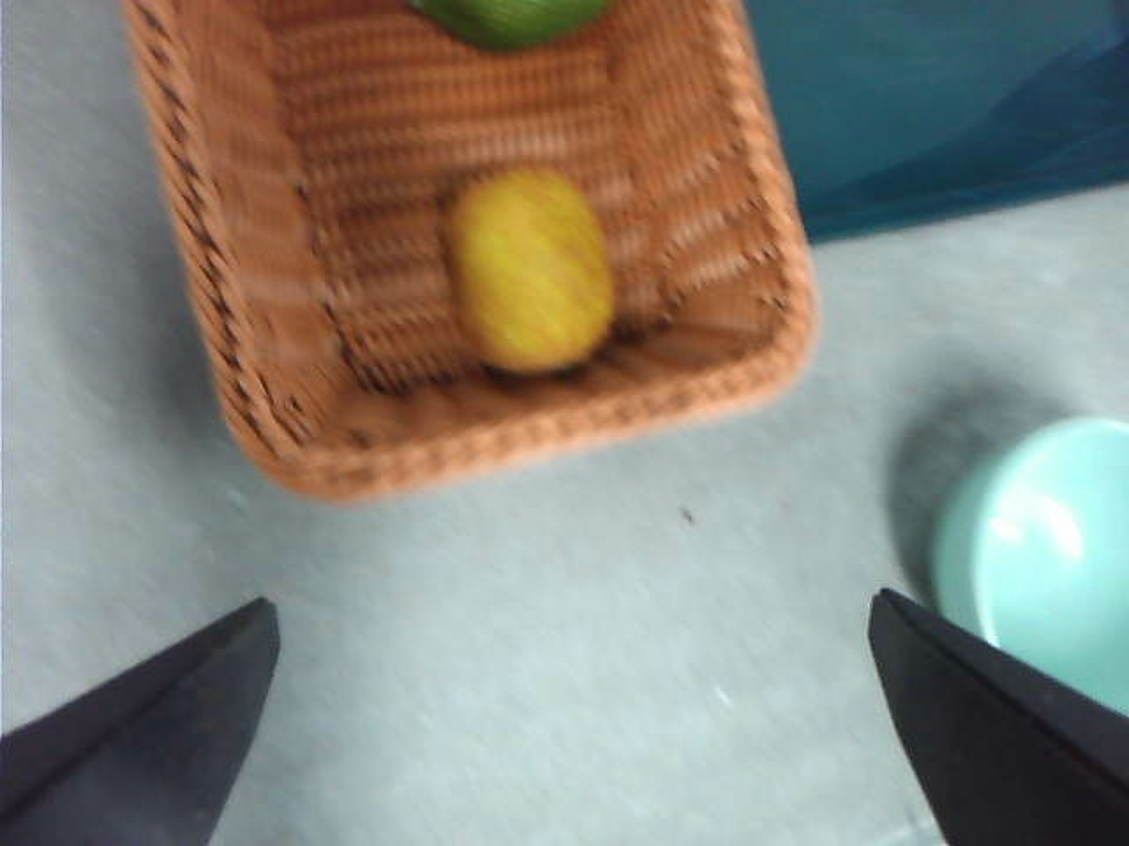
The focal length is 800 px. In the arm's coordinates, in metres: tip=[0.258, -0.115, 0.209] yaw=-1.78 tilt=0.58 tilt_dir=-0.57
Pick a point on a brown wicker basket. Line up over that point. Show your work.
Brown wicker basket: at (320, 124)
Where the gripper would land: (470, 587)
Offset right in the picture ≈ -0.060 m
Offset up in the picture ≈ 0.168 m
Picture right, in the arm's axes = (cos(yaw), sin(yaw)) = (cos(-1.78), sin(-1.78)) = (-0.208, -0.978)
Picture up, in the arm's axes = (-sin(yaw), cos(yaw)) = (0.978, -0.208)
Move = offset right · picture right + offset up · picture up = -0.060 · (-0.208, -0.978) + 0.168 · (0.978, -0.208) = (0.177, 0.024) m
Target = tip + move = (0.258, -0.115) + (0.177, 0.024) = (0.435, -0.091) m
Distance to move = √(0.177² + 0.024²) = 0.179 m
Lined up before moving (within 0.02 m)? 0.179 ≥ 0.02, so no
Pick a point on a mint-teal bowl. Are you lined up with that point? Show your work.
Mint-teal bowl: at (1032, 529)
Where the gripper would land: (470, 587)
Offset right in the picture ≈ 0.253 m
Offset up in the picture ≈ 0.023 m
Picture right, in the arm's axes = (cos(yaw), sin(yaw)) = (cos(-1.78), sin(-1.78)) = (-0.208, -0.978)
Picture up, in the arm's axes = (-sin(yaw), cos(yaw)) = (0.978, -0.208)
Move = offset right · picture right + offset up · picture up = 0.253 · (-0.208, -0.978) + 0.023 · (0.978, -0.208) = (-0.030, -0.252) m
Target = tip + move = (0.258, -0.115) + (-0.030, -0.252) = (0.228, -0.367) m
Distance to move = √((-0.030)² + (-0.252)²) = 0.254 m
Lined up (within 0.02 m)? 0.254 ≥ 0.02, so no
